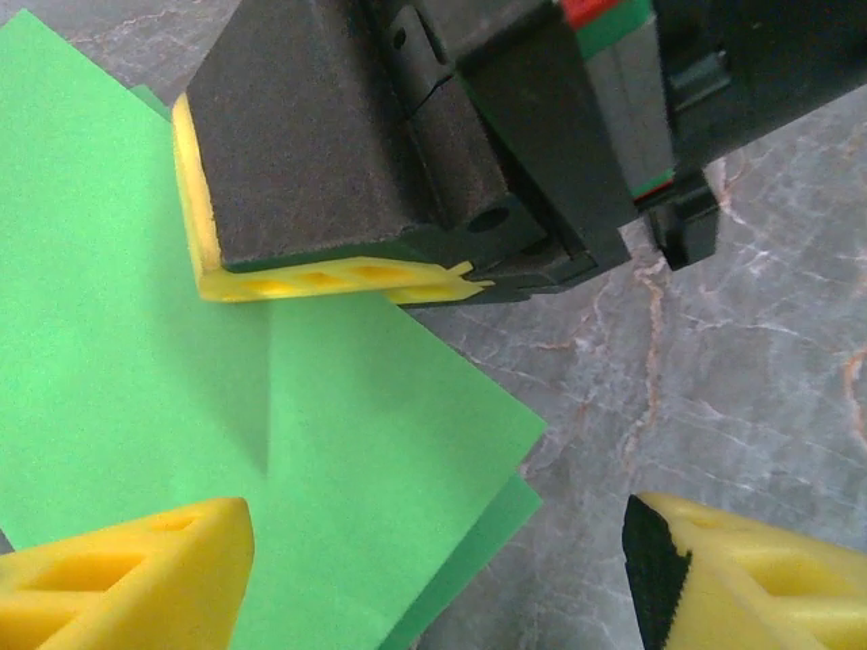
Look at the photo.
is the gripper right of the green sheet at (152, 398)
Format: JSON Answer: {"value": true}
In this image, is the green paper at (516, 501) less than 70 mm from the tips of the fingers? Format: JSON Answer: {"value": true}
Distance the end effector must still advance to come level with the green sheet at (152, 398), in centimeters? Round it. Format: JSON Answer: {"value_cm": 3}
